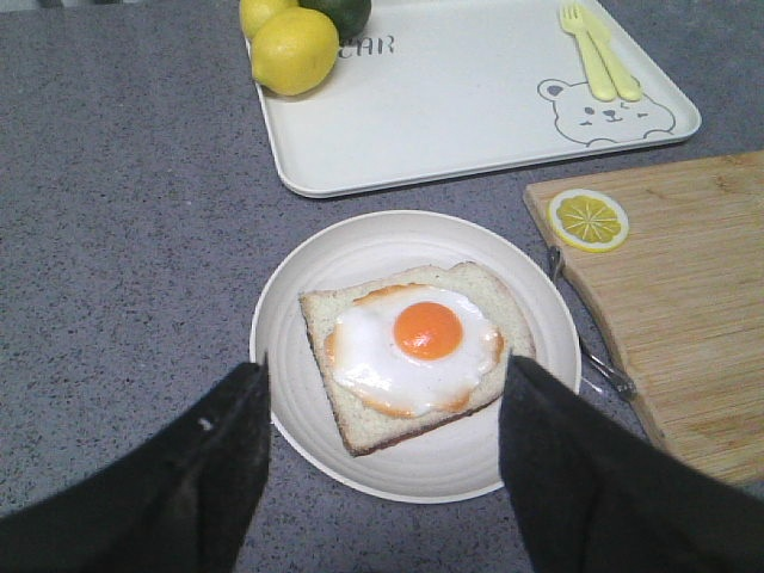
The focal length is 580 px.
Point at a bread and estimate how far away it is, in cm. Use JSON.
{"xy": [370, 430], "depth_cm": 32.4}
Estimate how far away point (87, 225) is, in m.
0.42
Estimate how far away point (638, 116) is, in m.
0.53
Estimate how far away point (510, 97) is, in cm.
53.7
